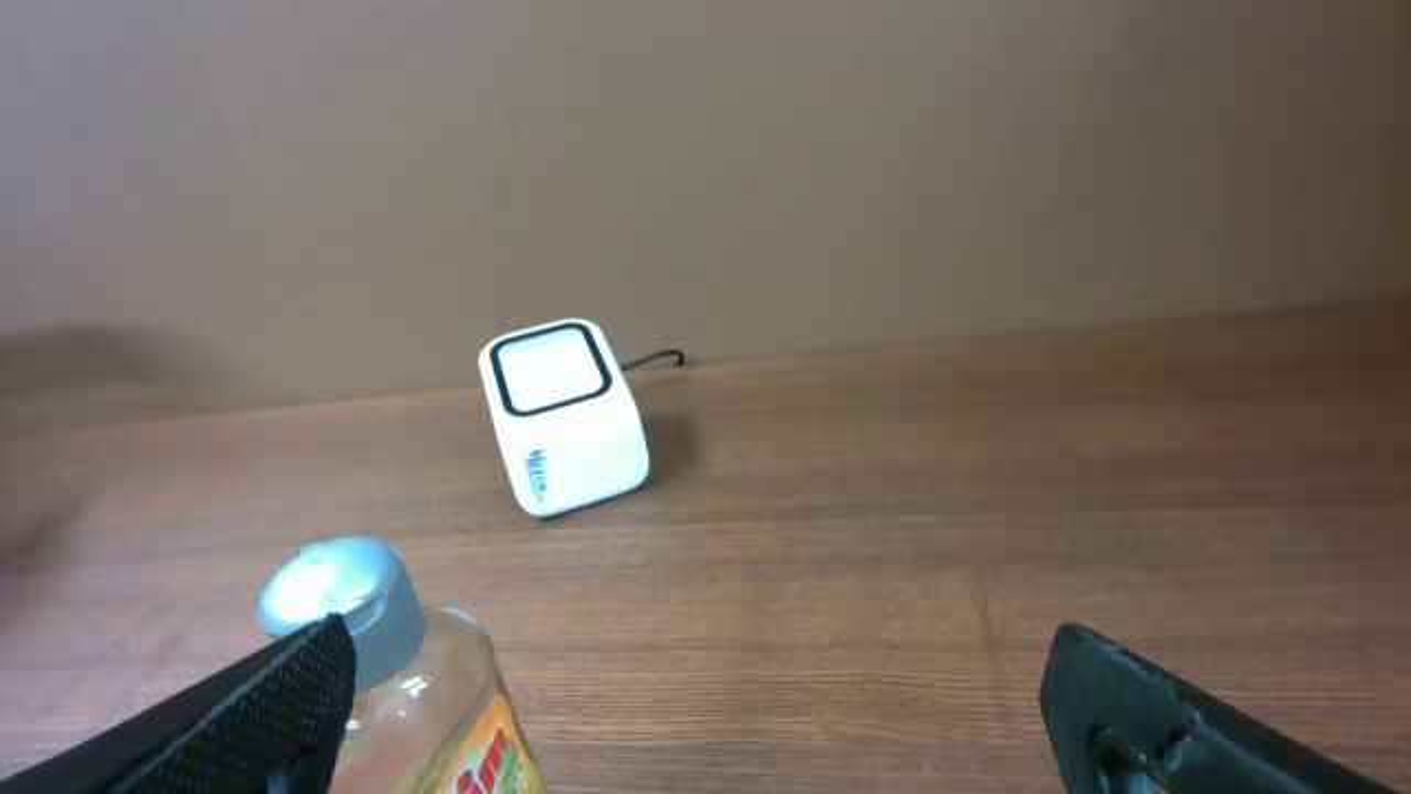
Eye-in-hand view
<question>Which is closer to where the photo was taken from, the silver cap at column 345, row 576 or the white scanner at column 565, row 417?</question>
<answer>The silver cap.</answer>
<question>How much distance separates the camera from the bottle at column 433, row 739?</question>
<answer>0.169 meters.</answer>
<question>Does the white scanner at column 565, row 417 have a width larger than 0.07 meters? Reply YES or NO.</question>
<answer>YES.</answer>
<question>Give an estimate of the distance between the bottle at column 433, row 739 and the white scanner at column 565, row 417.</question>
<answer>0.291 meters.</answer>
